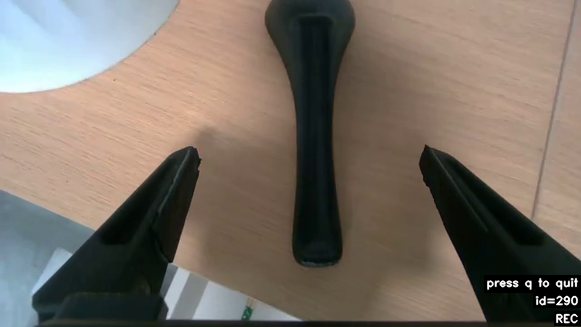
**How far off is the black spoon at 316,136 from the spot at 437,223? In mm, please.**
I'd say 73 millimeters.

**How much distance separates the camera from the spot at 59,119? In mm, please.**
It's 160 millimeters away.

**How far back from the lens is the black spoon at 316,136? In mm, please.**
That's 143 millimeters.

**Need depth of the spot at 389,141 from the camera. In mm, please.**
Its depth is about 157 millimeters.

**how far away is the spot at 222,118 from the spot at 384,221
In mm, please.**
About 100 millimeters.

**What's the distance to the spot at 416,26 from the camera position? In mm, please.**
178 millimeters.

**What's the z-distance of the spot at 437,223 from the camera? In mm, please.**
Somewhere near 144 millimeters.

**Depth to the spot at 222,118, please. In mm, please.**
The depth is 162 millimeters.

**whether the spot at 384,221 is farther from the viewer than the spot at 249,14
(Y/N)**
N.

